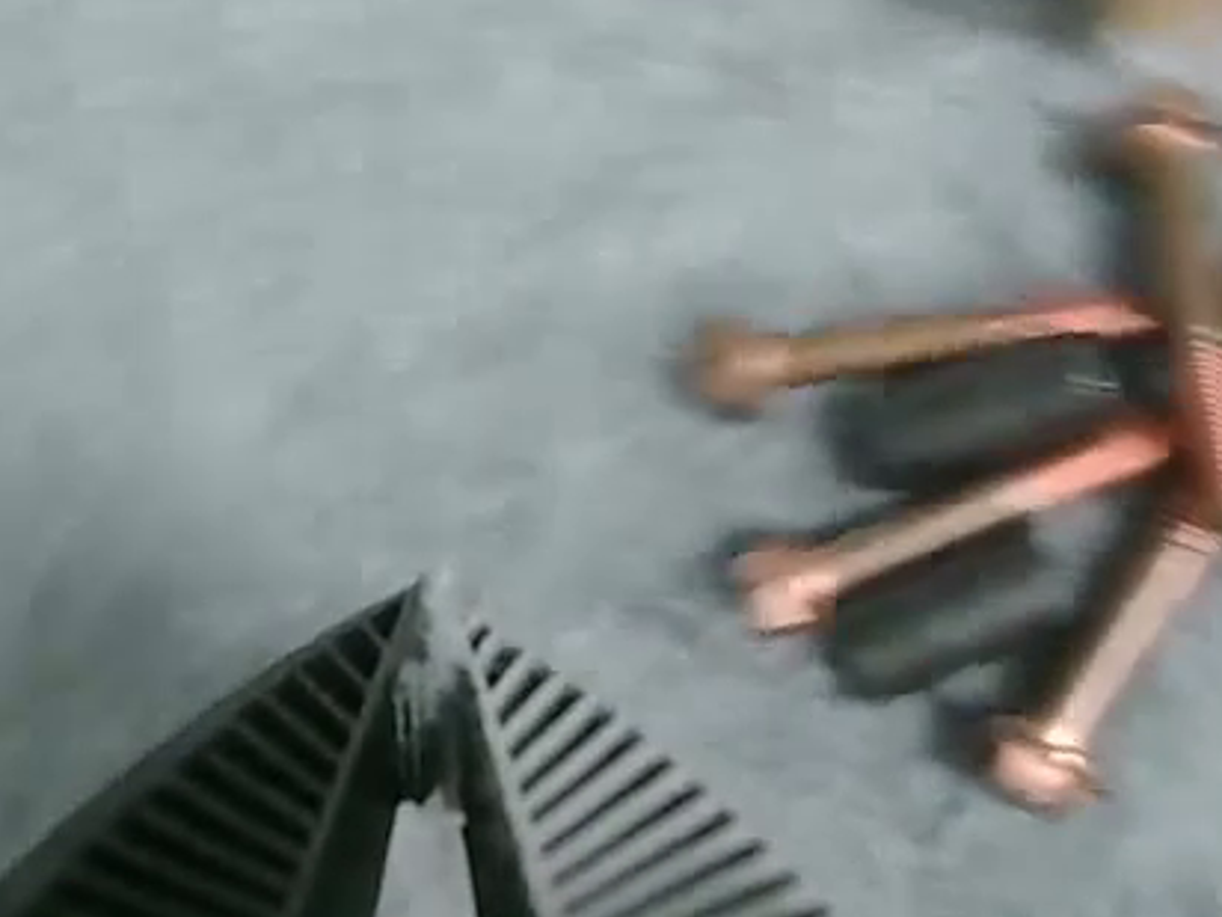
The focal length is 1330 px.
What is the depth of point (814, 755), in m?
0.22
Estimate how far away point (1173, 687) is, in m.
0.20
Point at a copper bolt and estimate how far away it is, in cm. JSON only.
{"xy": [790, 586], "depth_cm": 21.7}
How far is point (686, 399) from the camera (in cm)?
24.3
